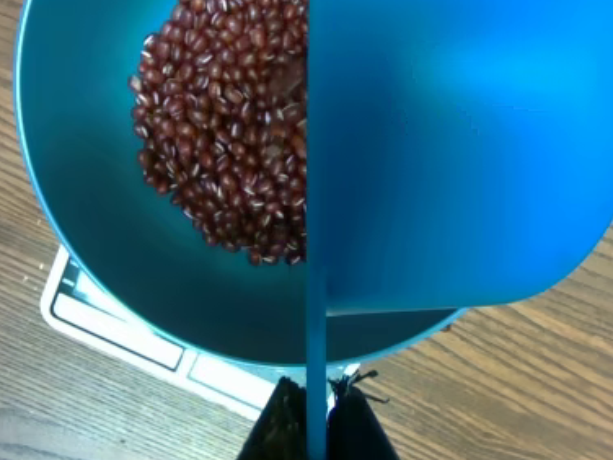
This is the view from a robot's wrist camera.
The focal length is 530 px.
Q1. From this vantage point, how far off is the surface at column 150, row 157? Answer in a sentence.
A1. The camera sees the surface at column 150, row 157 at a depth of 20.9 cm.

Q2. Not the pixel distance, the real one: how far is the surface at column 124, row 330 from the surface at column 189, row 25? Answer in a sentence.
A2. Measured point to point, the surface at column 124, row 330 and the surface at column 189, row 25 are 14.5 cm apart.

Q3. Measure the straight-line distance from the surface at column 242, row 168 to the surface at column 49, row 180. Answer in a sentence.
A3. The surface at column 242, row 168 and the surface at column 49, row 180 sit about 6.9 cm from each other.

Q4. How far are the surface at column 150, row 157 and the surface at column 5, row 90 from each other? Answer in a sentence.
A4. The estimated distance from the surface at column 5, row 90 to the surface at column 150, row 157 is 10.3 cm.

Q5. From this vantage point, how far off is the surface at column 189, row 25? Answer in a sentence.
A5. Relative to the camera, the surface at column 189, row 25 sits at a depth of 20.4 cm.

